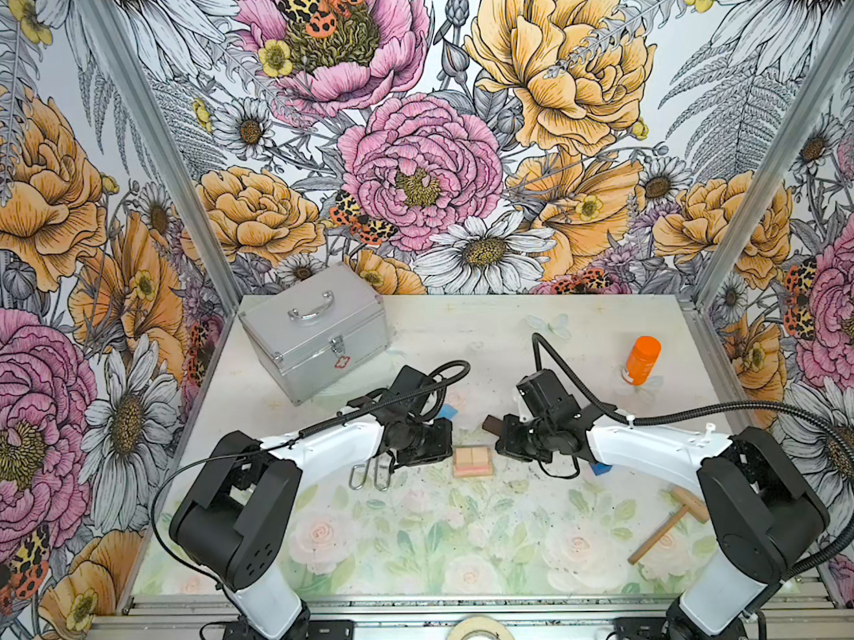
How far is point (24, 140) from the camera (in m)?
0.646
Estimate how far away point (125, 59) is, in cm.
80.6
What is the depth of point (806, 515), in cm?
48.5
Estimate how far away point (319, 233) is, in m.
1.120
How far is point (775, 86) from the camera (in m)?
0.891
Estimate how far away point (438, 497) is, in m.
0.908
